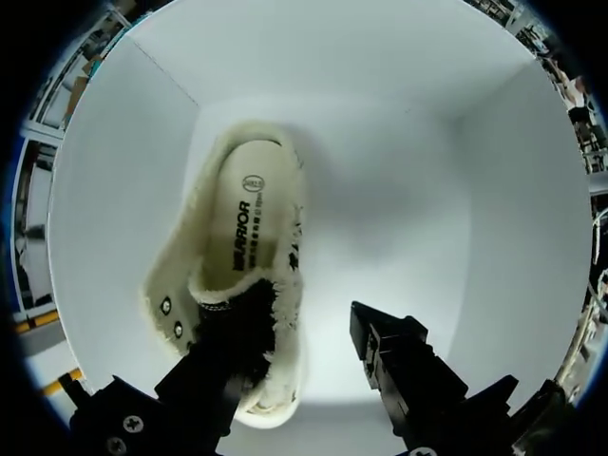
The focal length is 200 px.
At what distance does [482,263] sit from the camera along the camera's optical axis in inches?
5.32

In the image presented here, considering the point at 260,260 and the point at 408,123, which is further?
the point at 408,123

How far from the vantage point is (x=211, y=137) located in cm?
16.5

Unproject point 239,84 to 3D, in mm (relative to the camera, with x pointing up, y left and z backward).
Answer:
(141, 66, -141)

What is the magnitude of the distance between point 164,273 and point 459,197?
245 mm

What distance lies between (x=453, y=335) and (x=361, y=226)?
0.540ft

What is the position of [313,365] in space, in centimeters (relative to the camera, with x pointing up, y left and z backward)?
(-12.7, -0.3, -16.5)

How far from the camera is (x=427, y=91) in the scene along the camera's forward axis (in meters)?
0.129

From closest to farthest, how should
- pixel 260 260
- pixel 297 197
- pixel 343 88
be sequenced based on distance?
1. pixel 297 197
2. pixel 260 260
3. pixel 343 88

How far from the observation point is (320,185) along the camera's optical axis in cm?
16.2

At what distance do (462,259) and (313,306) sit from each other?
0.155 meters

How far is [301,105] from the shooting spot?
16.2 centimetres

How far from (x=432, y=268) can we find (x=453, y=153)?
121 mm

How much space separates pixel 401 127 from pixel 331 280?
0.516 ft

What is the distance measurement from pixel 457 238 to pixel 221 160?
219mm

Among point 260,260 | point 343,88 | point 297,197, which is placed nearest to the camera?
point 297,197

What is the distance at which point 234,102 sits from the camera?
163 mm

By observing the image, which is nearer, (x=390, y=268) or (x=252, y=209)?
(x=252, y=209)

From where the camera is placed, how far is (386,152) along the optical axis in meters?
0.160

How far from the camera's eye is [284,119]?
162 mm

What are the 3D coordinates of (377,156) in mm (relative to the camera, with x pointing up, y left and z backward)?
(68, -59, -161)

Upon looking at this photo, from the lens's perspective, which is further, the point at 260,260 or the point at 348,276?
the point at 348,276

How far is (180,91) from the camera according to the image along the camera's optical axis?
127 mm
